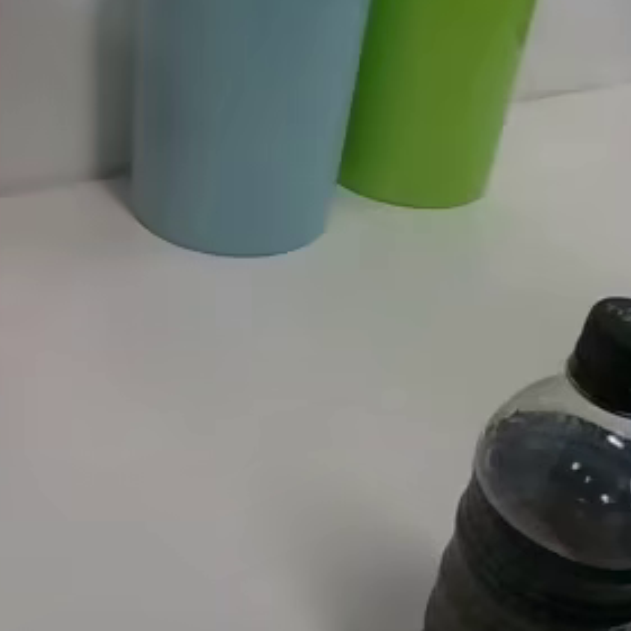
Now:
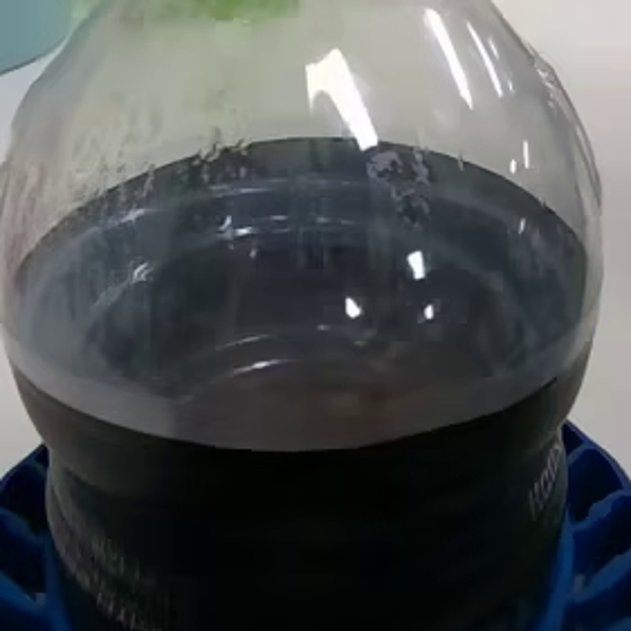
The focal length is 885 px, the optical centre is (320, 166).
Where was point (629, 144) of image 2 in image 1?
out of view
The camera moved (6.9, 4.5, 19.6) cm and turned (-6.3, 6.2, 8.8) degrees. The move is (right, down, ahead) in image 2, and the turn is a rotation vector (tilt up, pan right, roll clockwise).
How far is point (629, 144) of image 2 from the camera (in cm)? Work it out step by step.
Match in image 1: out of view, so can't triangulate
Depth ≈ 38.7 cm
